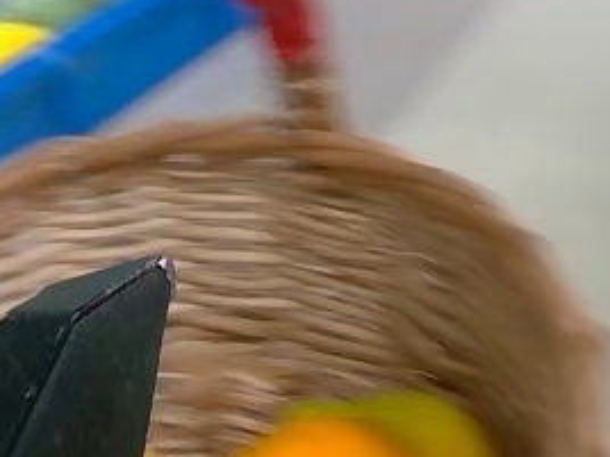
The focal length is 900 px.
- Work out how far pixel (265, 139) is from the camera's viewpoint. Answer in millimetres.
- 238 mm
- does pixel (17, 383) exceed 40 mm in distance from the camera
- yes
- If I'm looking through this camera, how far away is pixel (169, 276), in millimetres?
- 104 mm
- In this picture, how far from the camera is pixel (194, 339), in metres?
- 0.280 m
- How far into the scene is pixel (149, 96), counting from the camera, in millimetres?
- 508 mm
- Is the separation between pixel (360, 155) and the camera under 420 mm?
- yes
